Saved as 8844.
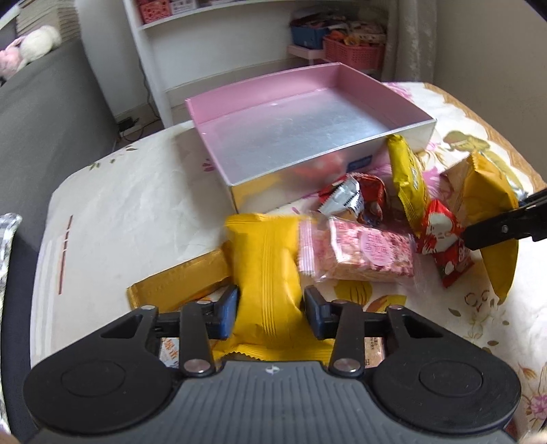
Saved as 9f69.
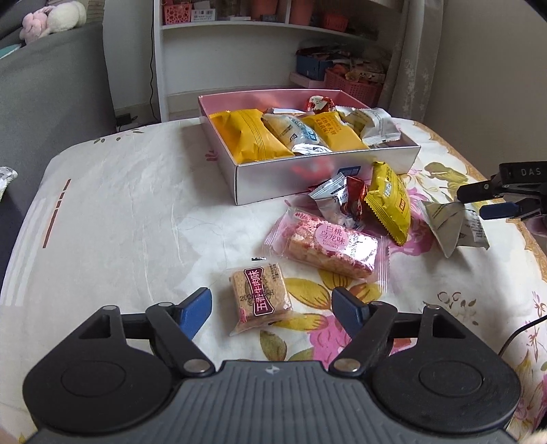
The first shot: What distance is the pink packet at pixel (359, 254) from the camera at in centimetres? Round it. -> ~15 centimeters
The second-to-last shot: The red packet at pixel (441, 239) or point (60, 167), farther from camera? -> Point (60, 167)
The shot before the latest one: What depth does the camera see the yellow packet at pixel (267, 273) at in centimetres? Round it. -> ~15 centimeters
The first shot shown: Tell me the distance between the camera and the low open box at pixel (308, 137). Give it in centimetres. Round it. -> ~28 centimeters
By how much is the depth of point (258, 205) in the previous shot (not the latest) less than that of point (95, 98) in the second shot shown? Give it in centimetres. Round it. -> 41 centimeters
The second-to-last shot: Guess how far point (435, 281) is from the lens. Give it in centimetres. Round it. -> ~17 centimeters
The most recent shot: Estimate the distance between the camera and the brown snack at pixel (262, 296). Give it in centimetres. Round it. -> ~16 centimeters
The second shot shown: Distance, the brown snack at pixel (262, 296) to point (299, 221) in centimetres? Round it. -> ~7 centimeters
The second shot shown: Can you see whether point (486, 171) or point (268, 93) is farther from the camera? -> Point (486, 171)
